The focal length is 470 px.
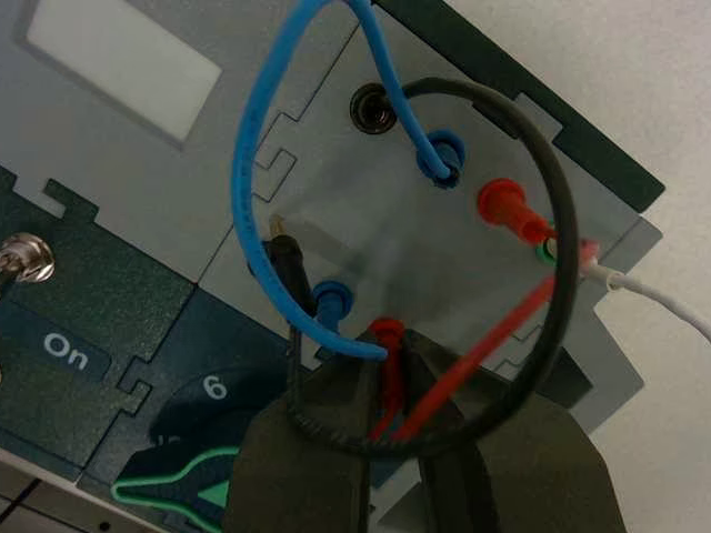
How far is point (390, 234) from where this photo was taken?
14.4cm

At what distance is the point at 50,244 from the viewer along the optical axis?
150mm

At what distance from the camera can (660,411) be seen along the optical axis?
266 mm

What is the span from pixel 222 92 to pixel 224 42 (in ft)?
0.042

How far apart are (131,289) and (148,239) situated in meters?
0.019

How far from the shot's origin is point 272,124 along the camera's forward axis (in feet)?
0.438

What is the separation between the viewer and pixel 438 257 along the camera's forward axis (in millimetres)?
146

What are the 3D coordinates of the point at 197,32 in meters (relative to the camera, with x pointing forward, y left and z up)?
(0.126, 0.042, 0.063)

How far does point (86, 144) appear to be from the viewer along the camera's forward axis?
0.138m

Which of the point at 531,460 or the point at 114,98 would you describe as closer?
the point at 531,460

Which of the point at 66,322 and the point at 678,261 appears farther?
the point at 678,261

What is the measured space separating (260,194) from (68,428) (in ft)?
0.396

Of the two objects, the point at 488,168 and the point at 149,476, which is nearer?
the point at 488,168

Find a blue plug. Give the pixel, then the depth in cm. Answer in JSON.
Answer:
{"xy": [332, 298], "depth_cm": 15.0}

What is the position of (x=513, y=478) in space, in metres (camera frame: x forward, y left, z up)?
(0.069, -0.023, -0.031)

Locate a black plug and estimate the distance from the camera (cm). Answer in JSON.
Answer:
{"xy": [286, 261], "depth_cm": 13.6}

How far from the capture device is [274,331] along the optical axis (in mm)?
158

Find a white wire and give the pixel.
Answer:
[706,333]

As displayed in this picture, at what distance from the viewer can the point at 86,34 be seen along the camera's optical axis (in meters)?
0.127

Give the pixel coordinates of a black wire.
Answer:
[567,228]

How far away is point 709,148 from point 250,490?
0.241 metres

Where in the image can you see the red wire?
(491, 341)

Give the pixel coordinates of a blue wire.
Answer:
(249,142)
